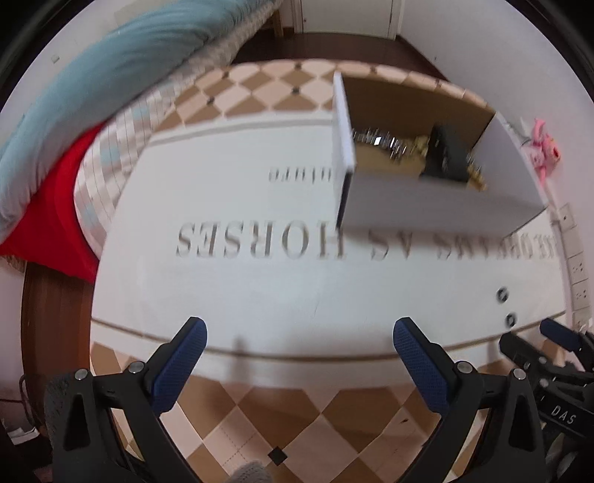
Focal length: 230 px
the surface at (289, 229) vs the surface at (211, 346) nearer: The surface at (211, 346)
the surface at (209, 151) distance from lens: 22 cm
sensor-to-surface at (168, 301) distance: 16 cm
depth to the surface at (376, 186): 12 cm
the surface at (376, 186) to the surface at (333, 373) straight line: 12 cm
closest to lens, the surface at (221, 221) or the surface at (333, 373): The surface at (333, 373)
